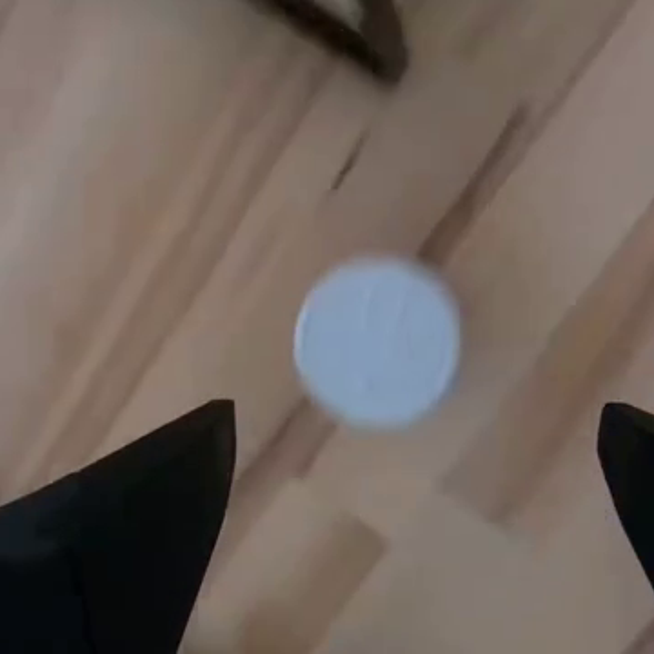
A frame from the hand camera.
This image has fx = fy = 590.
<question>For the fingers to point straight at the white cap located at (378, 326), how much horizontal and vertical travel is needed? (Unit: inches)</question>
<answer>Shift 0.4 inches to the left and 0.5 inches up.</answer>
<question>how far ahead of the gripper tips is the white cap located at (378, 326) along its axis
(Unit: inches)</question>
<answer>It's 1.1 inches.</answer>
